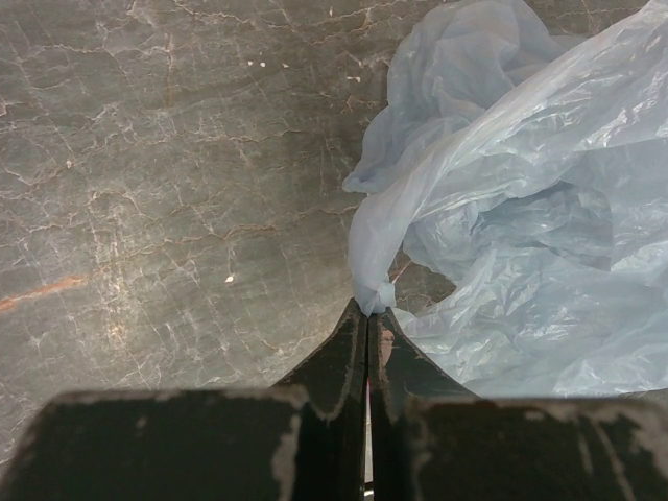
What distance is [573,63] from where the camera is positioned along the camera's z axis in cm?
14.2

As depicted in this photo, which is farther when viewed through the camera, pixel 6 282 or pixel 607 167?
pixel 6 282

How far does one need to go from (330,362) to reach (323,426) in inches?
2.03

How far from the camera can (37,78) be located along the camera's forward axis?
24.9 centimetres

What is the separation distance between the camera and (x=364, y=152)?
0.284 meters

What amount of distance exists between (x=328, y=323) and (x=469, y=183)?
17.0 cm

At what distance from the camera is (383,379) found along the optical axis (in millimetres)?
82

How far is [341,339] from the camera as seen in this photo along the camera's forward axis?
10.5 cm

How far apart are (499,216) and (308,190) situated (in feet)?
0.459

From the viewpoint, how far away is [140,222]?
0.269 metres

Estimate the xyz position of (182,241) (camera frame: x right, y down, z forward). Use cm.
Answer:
(-8.9, -0.5, 27.6)

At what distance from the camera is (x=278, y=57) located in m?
0.278

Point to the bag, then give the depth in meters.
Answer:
(376,296), 0.129 meters

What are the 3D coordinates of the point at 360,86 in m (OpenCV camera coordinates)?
(0.018, -0.107, 0.293)

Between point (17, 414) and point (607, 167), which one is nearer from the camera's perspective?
point (607, 167)

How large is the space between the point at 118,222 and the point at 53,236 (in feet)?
0.107

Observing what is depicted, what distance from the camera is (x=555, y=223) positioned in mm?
181

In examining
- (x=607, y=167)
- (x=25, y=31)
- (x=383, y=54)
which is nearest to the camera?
(x=607, y=167)
